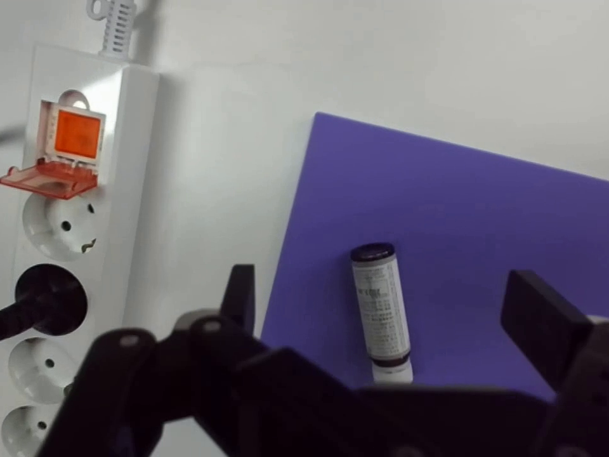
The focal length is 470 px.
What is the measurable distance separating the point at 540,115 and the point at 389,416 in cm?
21.7

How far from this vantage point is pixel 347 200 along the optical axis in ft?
0.844

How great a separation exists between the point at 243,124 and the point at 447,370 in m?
0.183

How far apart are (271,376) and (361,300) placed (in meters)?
0.164

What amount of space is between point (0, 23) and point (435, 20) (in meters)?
0.235

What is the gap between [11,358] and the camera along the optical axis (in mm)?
255

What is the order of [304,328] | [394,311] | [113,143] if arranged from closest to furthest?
[113,143], [394,311], [304,328]

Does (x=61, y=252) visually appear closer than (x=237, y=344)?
No

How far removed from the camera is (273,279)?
0.887ft

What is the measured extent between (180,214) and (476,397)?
0.676 ft

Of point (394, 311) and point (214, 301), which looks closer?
point (394, 311)

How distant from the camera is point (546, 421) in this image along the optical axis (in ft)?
0.257

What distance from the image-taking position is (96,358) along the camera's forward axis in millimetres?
100

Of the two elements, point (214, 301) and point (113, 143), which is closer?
point (113, 143)

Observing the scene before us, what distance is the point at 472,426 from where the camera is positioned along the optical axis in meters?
0.087

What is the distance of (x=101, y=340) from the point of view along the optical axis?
0.107m

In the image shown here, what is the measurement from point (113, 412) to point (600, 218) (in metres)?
0.256

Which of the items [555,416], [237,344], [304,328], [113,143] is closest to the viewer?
[555,416]

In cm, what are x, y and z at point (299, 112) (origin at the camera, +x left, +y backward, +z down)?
(0.3, -25.2, -6.3)

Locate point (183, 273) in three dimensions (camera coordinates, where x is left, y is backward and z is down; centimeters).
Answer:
(7.2, -27.3, 2.6)

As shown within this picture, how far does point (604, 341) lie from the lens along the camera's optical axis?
113 millimetres

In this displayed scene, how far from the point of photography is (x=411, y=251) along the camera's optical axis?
10.25 inches

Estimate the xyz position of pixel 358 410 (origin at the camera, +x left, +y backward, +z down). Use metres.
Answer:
(-0.009, -0.080, 0.031)
